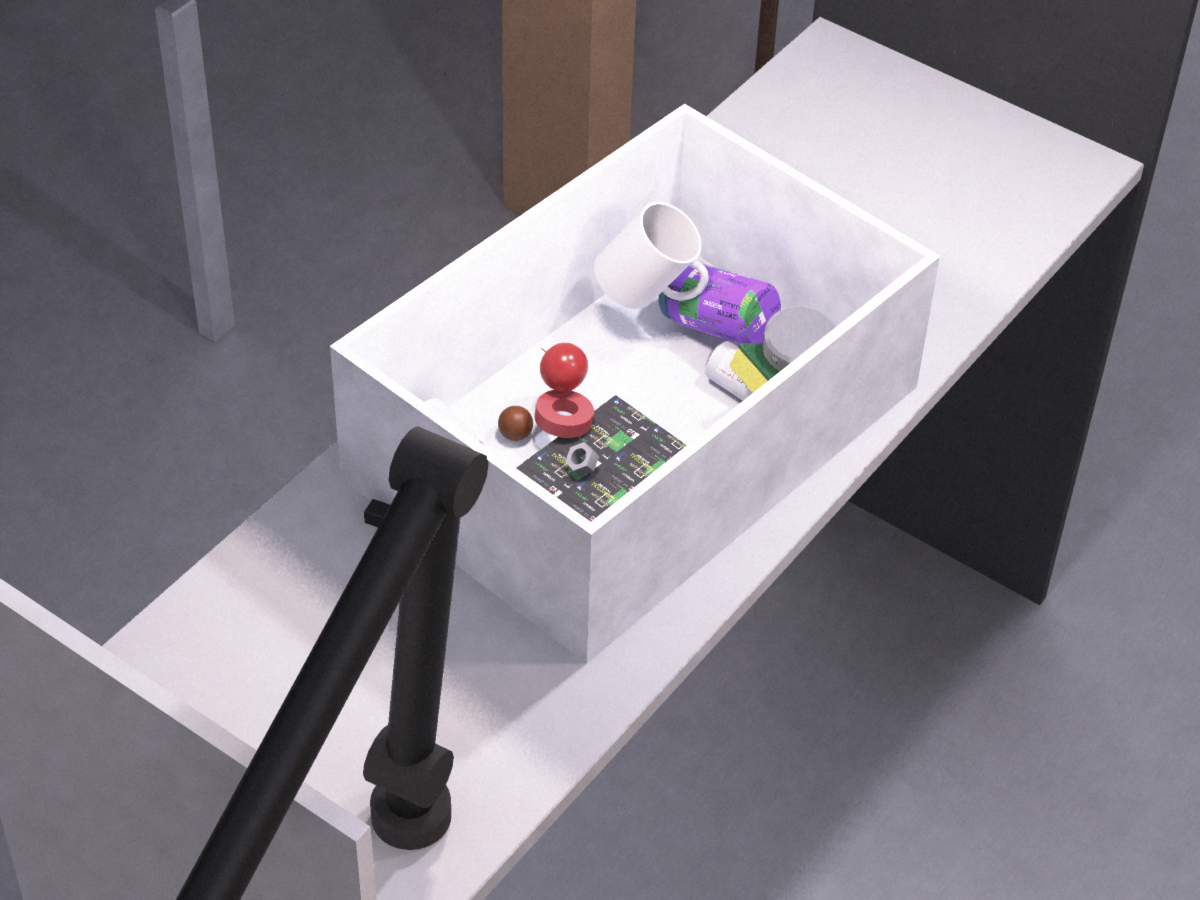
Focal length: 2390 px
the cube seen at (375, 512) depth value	2.78 m
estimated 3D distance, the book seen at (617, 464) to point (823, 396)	0.26 m
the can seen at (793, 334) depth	2.81 m
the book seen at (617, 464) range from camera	2.83 m
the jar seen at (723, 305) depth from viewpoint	2.91 m
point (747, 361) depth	2.83 m
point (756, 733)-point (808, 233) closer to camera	point (808, 233)
